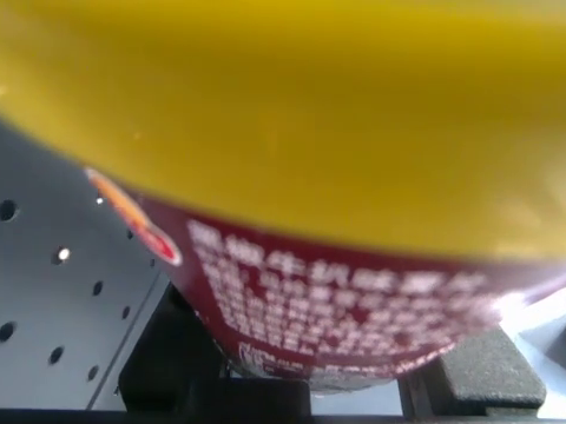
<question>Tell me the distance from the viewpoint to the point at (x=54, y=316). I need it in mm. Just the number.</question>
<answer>118</answer>
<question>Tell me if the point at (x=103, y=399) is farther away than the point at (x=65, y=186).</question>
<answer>yes</answer>
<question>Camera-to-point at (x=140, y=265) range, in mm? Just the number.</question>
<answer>159</answer>
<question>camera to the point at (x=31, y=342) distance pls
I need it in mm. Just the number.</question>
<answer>111</answer>
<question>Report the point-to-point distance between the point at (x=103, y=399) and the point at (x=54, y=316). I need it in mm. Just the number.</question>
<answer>56</answer>
